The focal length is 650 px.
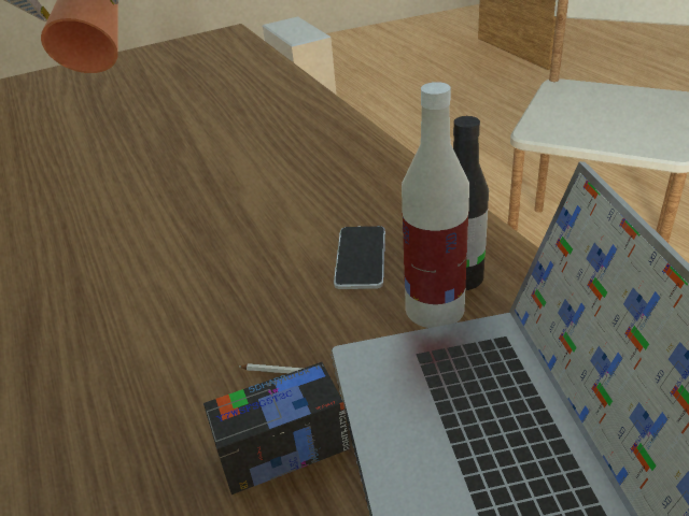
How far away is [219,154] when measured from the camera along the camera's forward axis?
1239mm

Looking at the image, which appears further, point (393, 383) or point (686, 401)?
point (393, 383)

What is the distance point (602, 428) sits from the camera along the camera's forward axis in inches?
24.95

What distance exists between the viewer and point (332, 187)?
3.639ft

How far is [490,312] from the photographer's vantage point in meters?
0.834

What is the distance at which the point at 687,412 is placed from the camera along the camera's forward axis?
0.536 m

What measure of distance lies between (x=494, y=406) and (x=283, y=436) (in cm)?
22.9

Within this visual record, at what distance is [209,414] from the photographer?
642 mm

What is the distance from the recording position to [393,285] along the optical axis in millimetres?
892

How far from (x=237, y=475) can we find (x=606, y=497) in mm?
349

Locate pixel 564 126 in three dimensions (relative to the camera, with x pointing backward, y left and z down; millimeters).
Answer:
(-1699, -572, -342)

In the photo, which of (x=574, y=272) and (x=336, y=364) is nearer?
(x=574, y=272)

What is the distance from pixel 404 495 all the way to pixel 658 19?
1584 mm

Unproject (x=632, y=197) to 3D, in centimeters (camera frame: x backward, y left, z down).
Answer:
(-222.8, -98.0, -20.7)

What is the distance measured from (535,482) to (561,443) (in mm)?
55

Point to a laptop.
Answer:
(538, 384)

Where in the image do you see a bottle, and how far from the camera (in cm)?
(435, 218), 71.9 cm

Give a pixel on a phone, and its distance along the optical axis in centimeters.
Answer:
(360, 258), 93.2 centimeters

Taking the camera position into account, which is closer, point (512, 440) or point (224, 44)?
point (512, 440)

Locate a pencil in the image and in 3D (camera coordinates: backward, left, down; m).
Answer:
(269, 369), at (-0.776, 0.089, 0.132)

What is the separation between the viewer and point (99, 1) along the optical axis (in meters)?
0.709
